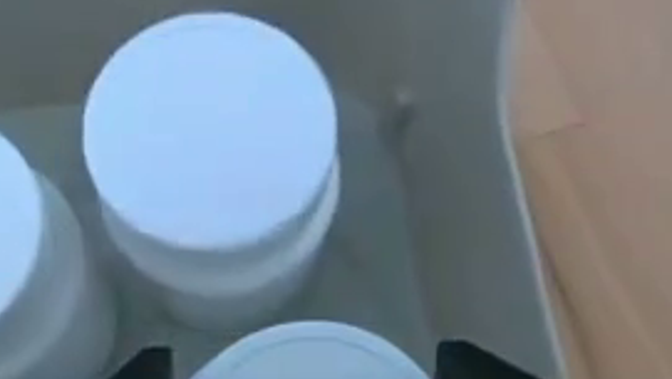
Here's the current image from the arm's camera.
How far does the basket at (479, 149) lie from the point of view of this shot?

14.0 cm

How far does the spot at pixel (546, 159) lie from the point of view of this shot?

18.9 cm

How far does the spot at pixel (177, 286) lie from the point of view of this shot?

11.3 cm

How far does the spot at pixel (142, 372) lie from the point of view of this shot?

9.3 cm

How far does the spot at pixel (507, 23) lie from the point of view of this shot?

12.7 cm

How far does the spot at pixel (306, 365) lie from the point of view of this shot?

8.7 cm

